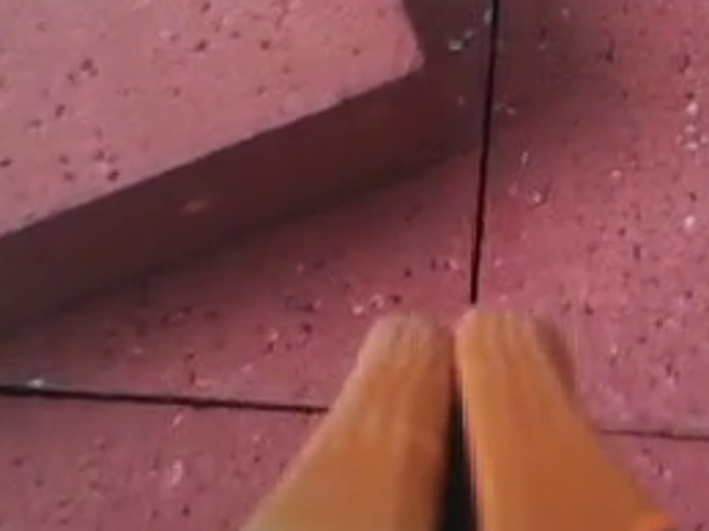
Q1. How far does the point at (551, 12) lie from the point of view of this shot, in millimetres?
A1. 278 millimetres

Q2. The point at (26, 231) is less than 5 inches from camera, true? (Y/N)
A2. N

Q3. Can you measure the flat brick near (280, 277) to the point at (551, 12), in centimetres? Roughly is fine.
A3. 8 centimetres

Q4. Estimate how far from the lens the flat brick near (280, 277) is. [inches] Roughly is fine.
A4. 11 inches

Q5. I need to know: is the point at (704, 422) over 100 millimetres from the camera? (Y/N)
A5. Y

